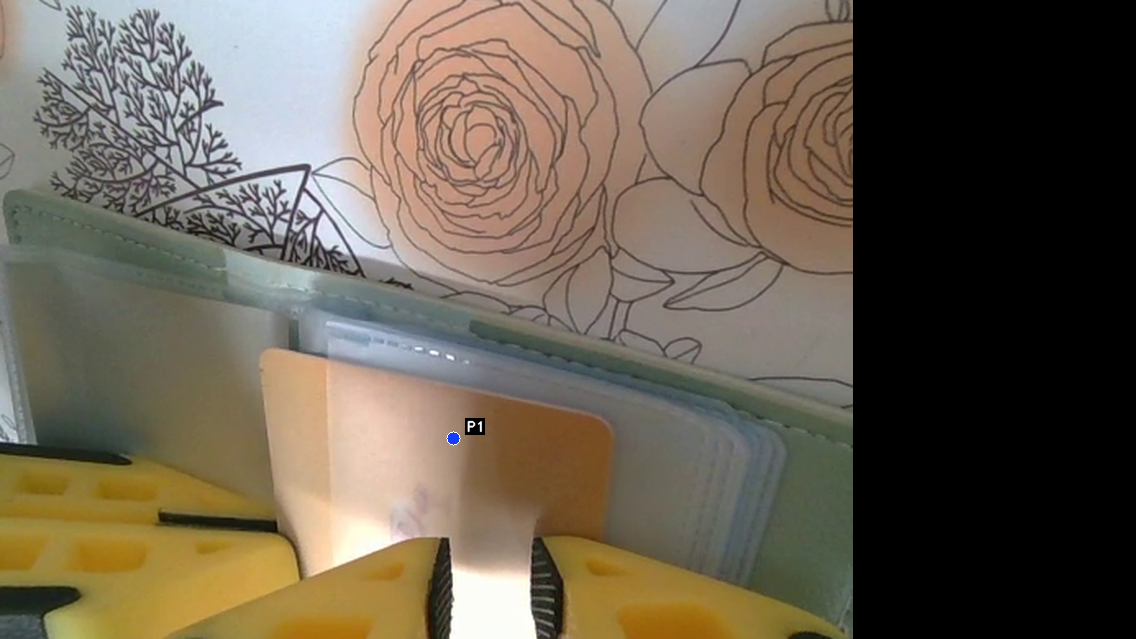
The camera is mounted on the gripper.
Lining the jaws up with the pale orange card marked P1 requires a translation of one centimetre left and two centimetres up.
